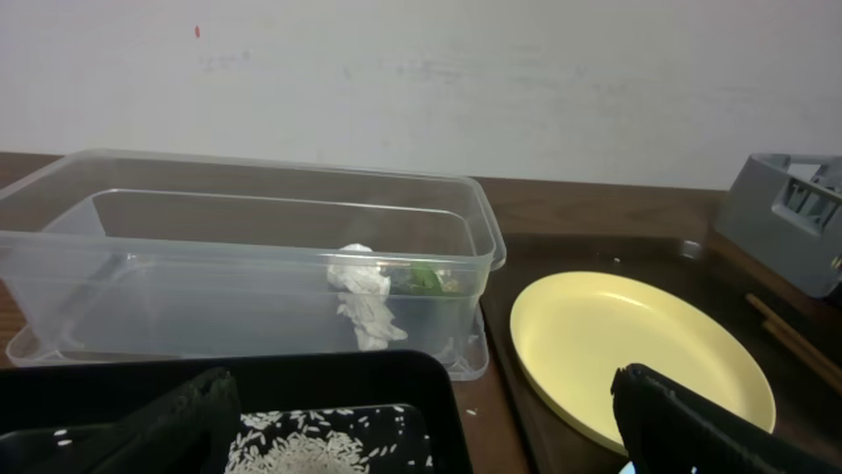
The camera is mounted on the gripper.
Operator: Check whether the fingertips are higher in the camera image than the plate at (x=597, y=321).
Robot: No.
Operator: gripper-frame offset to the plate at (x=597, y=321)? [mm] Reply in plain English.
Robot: Measured from the fingertips in the gripper's frame, the plate at (x=597, y=321) lies 149 mm right, 154 mm down and 226 mm forward.
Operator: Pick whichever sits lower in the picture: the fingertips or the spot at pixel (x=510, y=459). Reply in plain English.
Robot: The spot at pixel (x=510, y=459) is lower in the picture.
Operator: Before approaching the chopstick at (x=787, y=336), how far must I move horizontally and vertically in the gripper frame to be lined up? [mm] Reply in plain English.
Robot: Move the gripper 323 mm right and 172 mm down.
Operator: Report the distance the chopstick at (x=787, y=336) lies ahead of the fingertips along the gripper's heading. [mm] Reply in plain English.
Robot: 229 mm or so.
